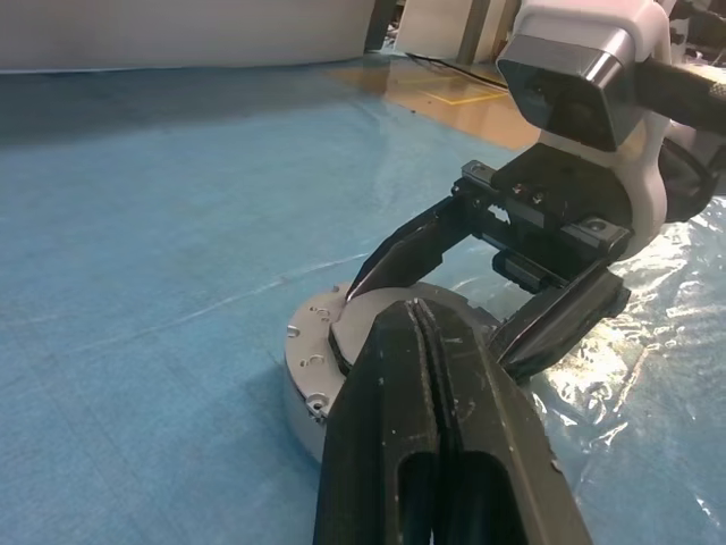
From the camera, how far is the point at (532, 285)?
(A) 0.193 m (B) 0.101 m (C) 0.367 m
A
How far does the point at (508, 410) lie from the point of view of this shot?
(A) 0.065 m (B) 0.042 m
A
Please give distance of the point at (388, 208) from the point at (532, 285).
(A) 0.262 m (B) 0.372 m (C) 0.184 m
C
